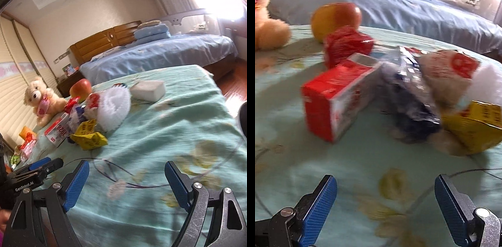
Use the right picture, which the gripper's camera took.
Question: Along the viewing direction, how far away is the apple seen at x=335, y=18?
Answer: 25.8 cm.

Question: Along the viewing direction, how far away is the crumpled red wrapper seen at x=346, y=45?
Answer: 19.9 cm.

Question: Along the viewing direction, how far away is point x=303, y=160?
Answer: 13.4 cm.

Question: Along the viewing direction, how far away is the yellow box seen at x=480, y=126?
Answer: 13.2 cm.

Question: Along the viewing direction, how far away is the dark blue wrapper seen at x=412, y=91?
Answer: 16.1 cm.

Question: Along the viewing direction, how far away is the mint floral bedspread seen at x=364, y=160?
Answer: 14.4 cm.

